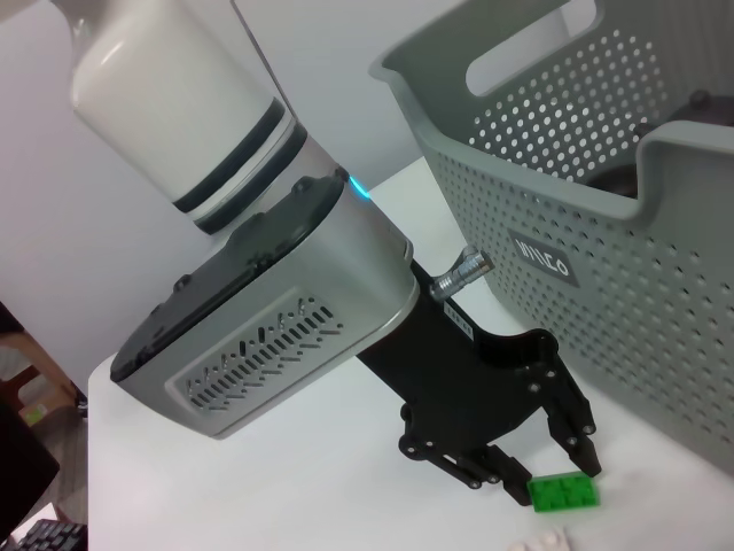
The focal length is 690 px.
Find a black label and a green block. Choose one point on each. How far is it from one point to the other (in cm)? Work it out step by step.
Black label: at (548, 258), depth ≈ 34.7 cm
Green block: at (559, 493), depth ≈ 35.2 cm
Gap across the image ≈ 11.8 cm
Depth gap = 35.2 - 34.7 = 0.5 cm
Distance = sqrt(gap across the image^2 + depth gap^2) = sqrt(11.8^2 + 0.5^2) = 11.8 cm
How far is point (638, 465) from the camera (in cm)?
35.2
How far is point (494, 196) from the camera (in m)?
0.37
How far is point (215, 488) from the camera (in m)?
0.50
